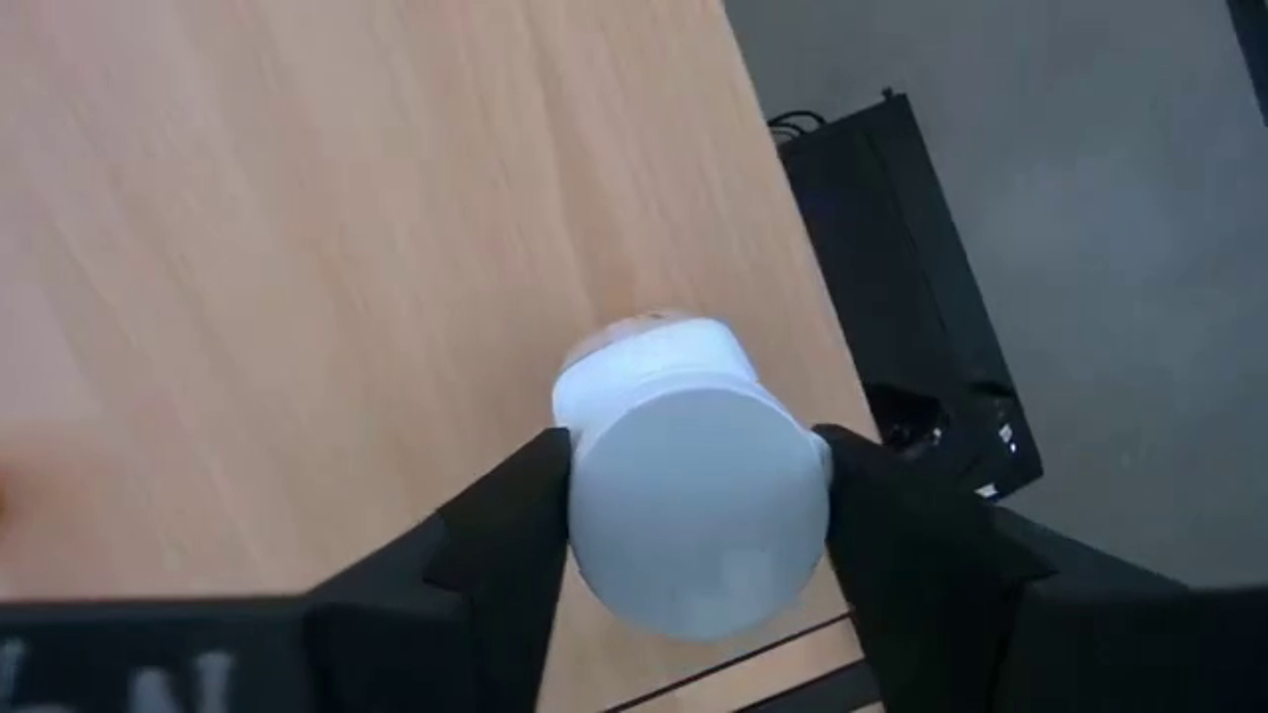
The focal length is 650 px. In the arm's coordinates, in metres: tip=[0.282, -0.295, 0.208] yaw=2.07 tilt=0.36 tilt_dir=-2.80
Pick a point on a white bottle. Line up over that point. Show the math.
White bottle: at (694, 466)
Spot straight below the gripper: (693, 470)
Error right in the image ≈ -0.003 m
Error up in the image ≈ 0.004 m
Image right, in the arm's axes = (cos(yaw), sin(yaw)) = (cos(2.07), sin(2.07)) = (-0.479, 0.878)
Image up, in the arm's axes = (-sin(yaw), cos(yaw)) = (-0.878, -0.479)
Move = error right × image right + error up × image up = -0.003 × (-0.479, 0.878) + 0.004 × (-0.878, -0.479) = (-0.002, -0.005) m
Goal = tip + move = (0.282, -0.295) + (-0.002, -0.005) = (0.280, -0.300) m
Length of the move = √((-0.002)² + (-0.005)²) = 0.005 m
Lined up before moving (within 0.02 m)? 0.005 < 0.02, so yes
